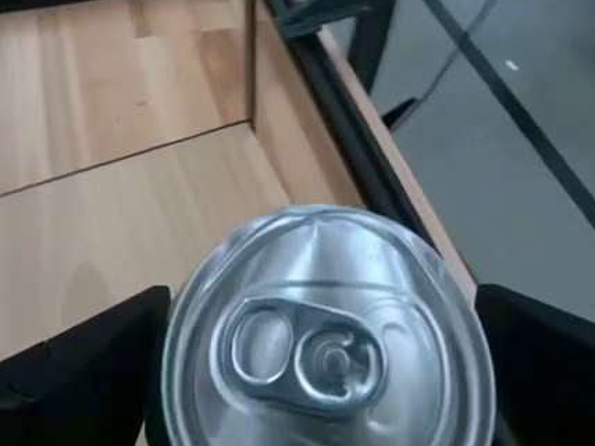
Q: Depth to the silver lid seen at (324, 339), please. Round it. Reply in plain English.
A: It's 3 inches away.
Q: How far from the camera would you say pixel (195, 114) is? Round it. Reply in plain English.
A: 12 inches, roughly.
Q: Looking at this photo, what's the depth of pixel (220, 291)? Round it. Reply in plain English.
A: I'd estimate 3 inches.
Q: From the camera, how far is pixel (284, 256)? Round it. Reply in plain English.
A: I'd estimate 3 inches.
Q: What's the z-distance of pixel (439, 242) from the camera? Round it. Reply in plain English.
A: It's roughly 10 inches from the lens.
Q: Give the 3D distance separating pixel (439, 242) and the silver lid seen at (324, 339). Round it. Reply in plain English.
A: The distance is about 7 inches.
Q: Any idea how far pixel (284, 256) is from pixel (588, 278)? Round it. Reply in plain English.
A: They're about 52 inches apart.
